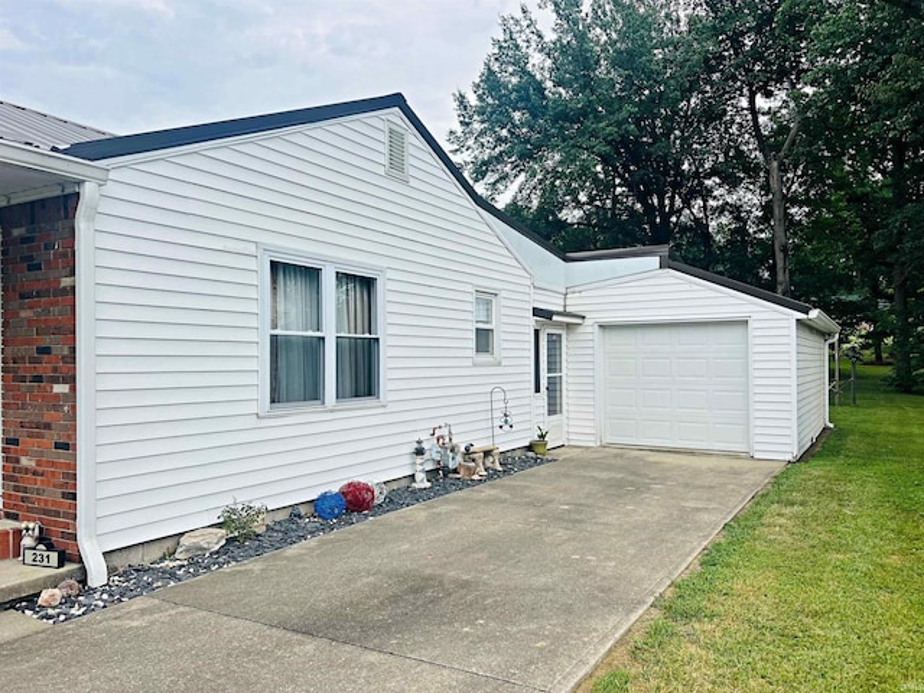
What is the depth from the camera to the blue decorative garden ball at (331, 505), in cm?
616.4
